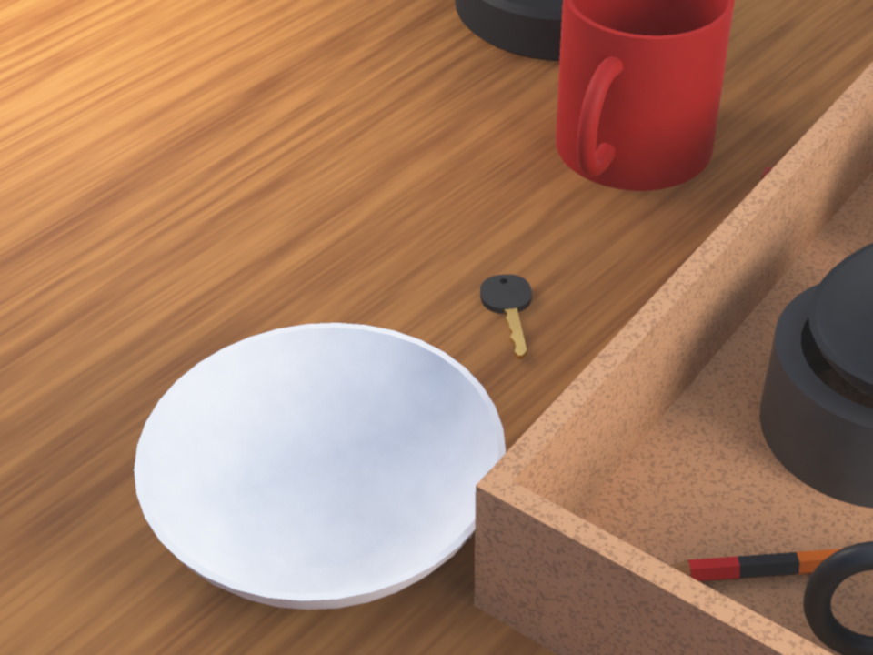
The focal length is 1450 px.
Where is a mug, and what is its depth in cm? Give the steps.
Pixel: (640, 89)
Opposite edges: (559, 88), (719, 97)
Apparent size = √((719 − 559)² + (97 − 88)²) = 160 px
True size ≈ 8.6 cm
Distance = focal length × true size / apparent size = 1450 × 8.6 / 160 = 77.9 cm
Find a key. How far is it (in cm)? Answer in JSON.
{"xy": [508, 303], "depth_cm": 72.3}
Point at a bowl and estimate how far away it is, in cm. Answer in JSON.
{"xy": [317, 464], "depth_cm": 64.6}
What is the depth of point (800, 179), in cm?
69.3
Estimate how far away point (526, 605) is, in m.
0.570
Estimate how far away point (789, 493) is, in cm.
63.2
